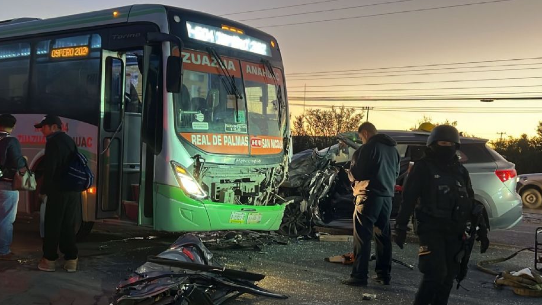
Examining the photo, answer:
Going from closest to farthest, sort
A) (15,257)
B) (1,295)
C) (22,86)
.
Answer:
(1,295)
(15,257)
(22,86)

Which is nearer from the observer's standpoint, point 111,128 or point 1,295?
point 1,295

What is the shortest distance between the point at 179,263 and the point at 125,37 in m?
3.57

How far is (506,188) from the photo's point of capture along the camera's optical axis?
9.62 metres

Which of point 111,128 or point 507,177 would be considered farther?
point 507,177

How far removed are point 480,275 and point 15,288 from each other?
19.6ft

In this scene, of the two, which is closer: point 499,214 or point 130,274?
point 130,274

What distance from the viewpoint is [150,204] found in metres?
7.30

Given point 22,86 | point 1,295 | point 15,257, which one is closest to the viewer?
point 1,295

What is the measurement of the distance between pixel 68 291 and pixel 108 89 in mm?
3064

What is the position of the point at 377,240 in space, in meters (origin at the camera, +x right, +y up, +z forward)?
(1.36, -1.13, 6.84)

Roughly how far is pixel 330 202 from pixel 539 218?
26.3ft

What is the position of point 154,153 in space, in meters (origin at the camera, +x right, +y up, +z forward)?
(-1.58, -0.01, 7.18)

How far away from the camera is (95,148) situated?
7.87 meters

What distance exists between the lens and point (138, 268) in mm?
5737

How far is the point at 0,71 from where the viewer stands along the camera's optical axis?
9545 mm

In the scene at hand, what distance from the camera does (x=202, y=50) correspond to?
7.58m

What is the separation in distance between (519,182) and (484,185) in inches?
417

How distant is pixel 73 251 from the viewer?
22.4ft

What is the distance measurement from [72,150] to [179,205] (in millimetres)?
1526

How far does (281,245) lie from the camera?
30.0 feet

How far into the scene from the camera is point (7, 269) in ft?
22.4

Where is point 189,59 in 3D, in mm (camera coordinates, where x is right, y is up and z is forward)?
(-1135, 1291, 7392)
